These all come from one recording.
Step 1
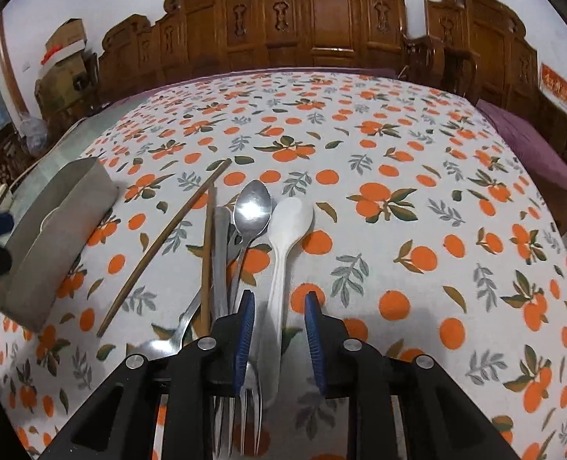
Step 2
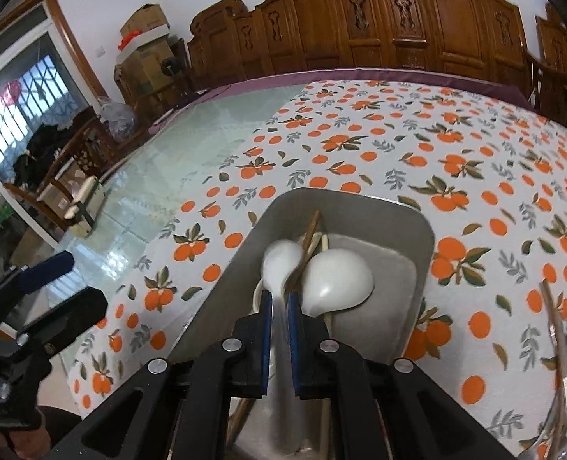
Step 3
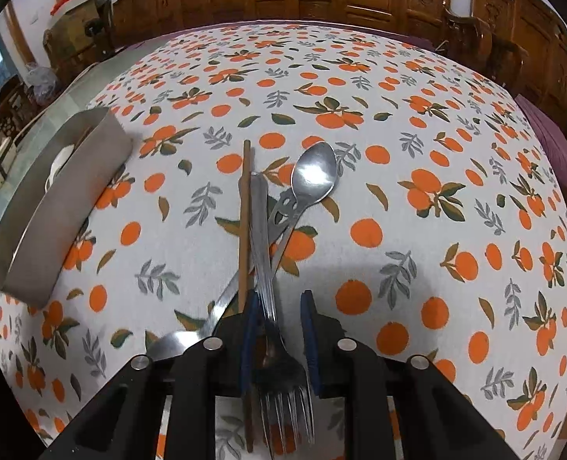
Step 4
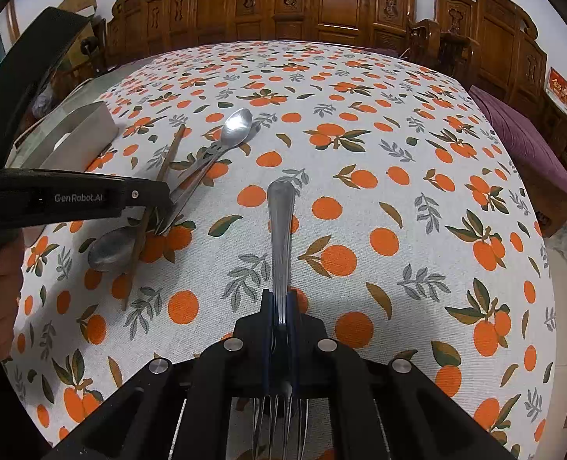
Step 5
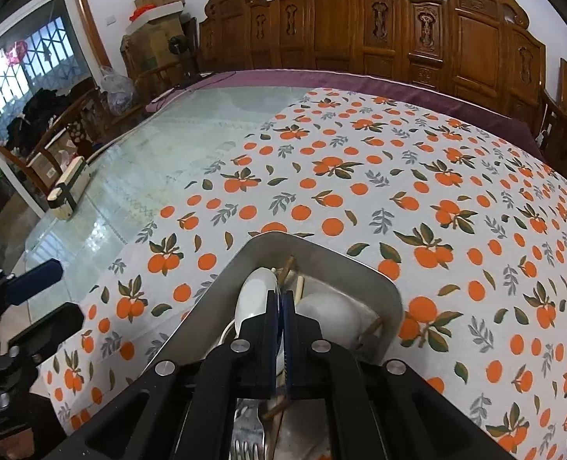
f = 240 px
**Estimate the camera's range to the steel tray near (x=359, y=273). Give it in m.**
0.160 m

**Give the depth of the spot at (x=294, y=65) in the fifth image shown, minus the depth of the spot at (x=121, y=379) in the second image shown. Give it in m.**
0.933 m

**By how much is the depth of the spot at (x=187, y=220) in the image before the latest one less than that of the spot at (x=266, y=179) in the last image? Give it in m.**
0.148 m

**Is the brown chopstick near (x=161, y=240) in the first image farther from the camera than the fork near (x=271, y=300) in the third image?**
yes

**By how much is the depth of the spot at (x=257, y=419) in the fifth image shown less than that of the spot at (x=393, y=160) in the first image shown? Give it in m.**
0.099 m

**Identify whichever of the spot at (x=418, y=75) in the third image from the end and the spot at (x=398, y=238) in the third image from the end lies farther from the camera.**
the spot at (x=418, y=75) in the third image from the end

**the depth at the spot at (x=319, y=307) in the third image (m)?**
0.127 m

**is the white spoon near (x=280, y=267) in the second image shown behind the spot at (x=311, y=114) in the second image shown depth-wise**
no

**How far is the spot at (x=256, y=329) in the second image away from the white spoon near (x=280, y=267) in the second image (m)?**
0.081 m

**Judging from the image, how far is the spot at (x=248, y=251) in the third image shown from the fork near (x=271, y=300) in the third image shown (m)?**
0.034 m

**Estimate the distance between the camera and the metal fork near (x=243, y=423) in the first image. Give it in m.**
0.095 m

